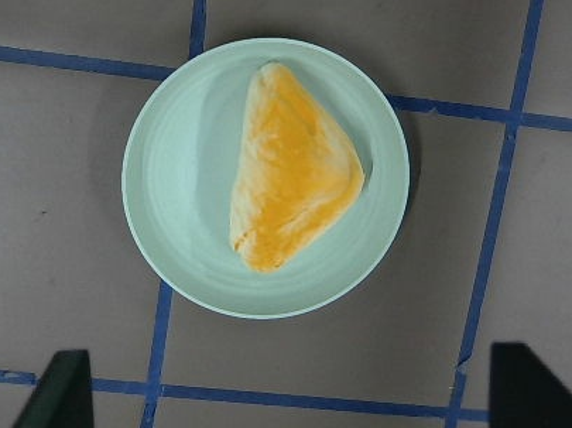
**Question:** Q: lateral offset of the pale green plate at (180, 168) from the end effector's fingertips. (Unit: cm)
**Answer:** 5.4 centimeters left.

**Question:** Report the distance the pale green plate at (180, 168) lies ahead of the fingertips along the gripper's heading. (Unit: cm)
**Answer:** 30.4 centimeters.

